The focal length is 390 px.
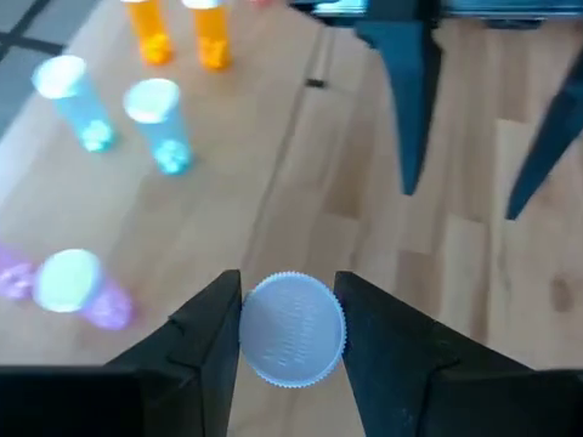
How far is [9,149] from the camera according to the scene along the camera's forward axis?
261mm

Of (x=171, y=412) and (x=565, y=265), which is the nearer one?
(x=171, y=412)

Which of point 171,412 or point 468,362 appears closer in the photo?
point 171,412

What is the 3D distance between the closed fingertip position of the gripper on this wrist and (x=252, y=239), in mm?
133

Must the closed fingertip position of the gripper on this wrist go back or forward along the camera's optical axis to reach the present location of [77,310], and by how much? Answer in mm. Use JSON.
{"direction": "forward", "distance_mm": 48}

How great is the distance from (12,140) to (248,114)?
0.170 metres

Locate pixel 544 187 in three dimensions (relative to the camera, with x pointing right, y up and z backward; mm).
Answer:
(270, 33, -443)

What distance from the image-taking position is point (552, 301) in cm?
38.7

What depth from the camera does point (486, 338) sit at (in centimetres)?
36.8

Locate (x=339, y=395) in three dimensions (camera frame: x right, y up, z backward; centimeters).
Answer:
(4.1, -15.2, -34.2)

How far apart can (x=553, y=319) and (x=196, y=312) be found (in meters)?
0.406

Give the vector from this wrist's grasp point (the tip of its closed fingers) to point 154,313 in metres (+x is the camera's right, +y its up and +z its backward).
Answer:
(-0.078, -0.034, -0.105)

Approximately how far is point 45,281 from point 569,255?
0.453m

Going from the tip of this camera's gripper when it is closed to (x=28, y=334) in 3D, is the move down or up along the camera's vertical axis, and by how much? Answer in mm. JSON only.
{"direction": "down", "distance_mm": 45}

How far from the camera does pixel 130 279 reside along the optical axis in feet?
0.732

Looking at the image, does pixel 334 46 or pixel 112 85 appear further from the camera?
pixel 334 46

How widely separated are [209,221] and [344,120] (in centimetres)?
28.2

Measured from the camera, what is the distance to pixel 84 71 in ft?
0.715

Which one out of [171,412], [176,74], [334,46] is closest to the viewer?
[171,412]

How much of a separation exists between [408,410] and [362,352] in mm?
19

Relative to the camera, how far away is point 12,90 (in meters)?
1.565

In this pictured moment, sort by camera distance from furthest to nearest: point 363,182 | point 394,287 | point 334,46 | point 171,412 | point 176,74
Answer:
point 334,46, point 363,182, point 394,287, point 176,74, point 171,412

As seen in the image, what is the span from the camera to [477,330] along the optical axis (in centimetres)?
37.1

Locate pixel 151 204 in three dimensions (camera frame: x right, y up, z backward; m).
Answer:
(-0.090, 0.009, -0.246)

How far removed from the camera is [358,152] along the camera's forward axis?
0.454 m

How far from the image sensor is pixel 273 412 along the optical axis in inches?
13.10

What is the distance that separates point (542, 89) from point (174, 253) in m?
0.501
